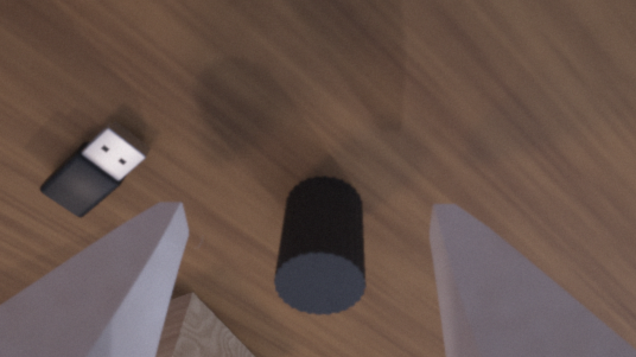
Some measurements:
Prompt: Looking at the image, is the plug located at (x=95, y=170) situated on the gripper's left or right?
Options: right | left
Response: left

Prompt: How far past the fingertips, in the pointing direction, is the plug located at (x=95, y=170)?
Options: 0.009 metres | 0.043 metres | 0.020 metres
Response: 0.009 metres

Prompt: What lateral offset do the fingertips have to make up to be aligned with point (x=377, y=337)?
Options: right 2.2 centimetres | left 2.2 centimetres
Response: right 2.2 centimetres

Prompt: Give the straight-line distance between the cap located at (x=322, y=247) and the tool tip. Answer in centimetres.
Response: 1.2 centimetres

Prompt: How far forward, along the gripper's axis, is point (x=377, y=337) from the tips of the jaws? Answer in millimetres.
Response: 15 millimetres

